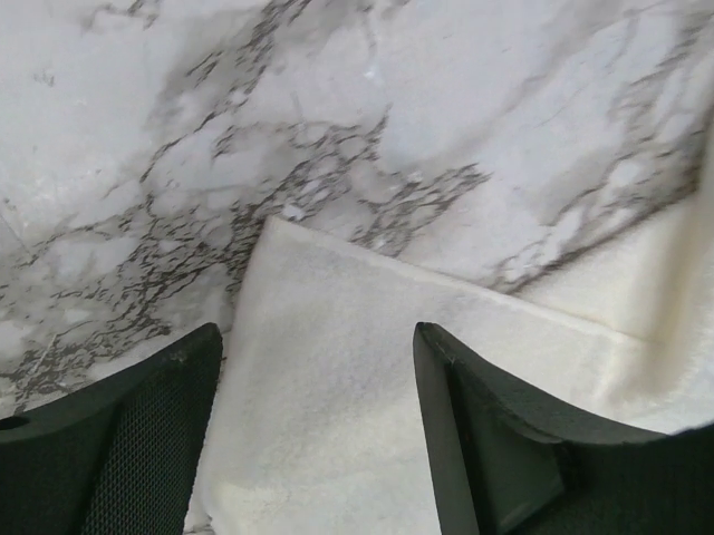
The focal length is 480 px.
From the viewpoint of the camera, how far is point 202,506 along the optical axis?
0.683ft

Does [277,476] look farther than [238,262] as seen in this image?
Yes

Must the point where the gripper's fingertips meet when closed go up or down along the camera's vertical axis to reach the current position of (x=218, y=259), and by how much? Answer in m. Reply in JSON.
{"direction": "up", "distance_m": 0.024}

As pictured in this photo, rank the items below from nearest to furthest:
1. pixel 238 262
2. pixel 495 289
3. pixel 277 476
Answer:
pixel 238 262, pixel 277 476, pixel 495 289

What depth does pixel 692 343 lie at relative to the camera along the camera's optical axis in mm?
256

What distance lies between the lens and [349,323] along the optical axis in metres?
0.21

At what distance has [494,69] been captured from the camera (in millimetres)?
211

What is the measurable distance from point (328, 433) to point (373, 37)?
0.17 metres

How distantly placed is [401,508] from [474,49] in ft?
0.73

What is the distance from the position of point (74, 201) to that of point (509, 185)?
18.1 centimetres

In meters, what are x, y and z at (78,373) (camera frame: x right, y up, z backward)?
(-0.105, -0.040, -0.177)

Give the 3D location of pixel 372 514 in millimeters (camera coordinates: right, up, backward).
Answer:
(7, -126, -243)

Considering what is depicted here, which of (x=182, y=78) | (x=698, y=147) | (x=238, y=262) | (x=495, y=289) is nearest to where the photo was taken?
(x=182, y=78)

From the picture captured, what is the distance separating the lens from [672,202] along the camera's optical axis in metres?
0.27

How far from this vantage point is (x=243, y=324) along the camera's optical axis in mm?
196

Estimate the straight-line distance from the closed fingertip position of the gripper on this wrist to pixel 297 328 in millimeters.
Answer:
58

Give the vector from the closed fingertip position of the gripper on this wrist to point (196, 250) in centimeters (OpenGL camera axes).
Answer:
(-4.9, 2.7, -3.4)

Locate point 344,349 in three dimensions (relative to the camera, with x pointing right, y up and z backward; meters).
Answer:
(-0.006, -0.037, -0.215)

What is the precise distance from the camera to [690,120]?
10.20 inches

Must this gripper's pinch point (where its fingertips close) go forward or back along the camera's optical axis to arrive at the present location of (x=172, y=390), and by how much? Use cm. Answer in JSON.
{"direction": "back", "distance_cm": 4.6}

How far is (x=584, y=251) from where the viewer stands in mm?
253

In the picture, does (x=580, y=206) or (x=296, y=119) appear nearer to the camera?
(x=296, y=119)

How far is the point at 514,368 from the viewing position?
0.834 feet

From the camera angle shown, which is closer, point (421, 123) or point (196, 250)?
point (196, 250)

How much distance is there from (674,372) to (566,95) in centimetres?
16.8

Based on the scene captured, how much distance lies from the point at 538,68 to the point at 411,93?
64 mm

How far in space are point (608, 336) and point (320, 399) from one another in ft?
0.55
